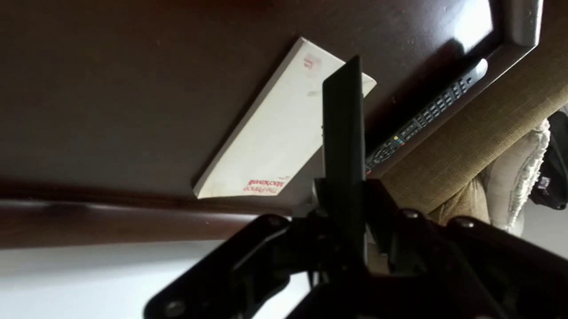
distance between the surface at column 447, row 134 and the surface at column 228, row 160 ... 0.453 meters
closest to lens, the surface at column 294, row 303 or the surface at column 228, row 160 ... the surface at column 228, row 160
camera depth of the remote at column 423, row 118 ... 0.422 meters
